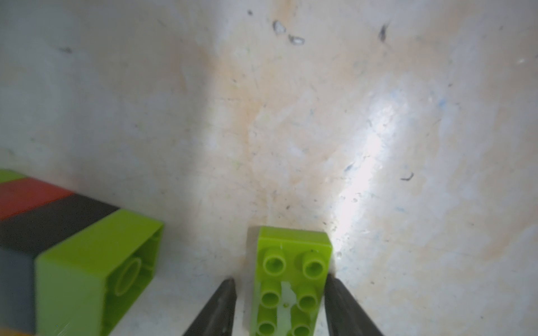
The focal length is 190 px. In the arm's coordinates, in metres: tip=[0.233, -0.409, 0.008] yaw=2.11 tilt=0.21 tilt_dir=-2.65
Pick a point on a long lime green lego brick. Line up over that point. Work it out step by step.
Long lime green lego brick: pixel (294, 252)
Where the gripper would land: (276, 284)
Error right in the image ~ 0.008 m
Error up in the image ~ 0.027 m
Image right, in the arm's axes = (cos(yaw), sin(yaw)) = (cos(2.11), sin(2.11)) = (-0.513, 0.858)
Image up, in the arm's axes = (-sin(yaw), cos(yaw)) = (-0.858, -0.513)
Move = error right * image right + error up * image up = 0.008 * (-0.513, 0.858) + 0.027 * (-0.858, -0.513) = (-0.027, -0.007) m
Goal = tip + move = (0.233, -0.409) + (-0.027, -0.007) = (0.206, -0.416) m
Length of the move = sqrt((-0.027)**2 + (-0.007)**2) = 0.028 m
Lined up already (within 0.02 m)? 0.028 >= 0.02, so no
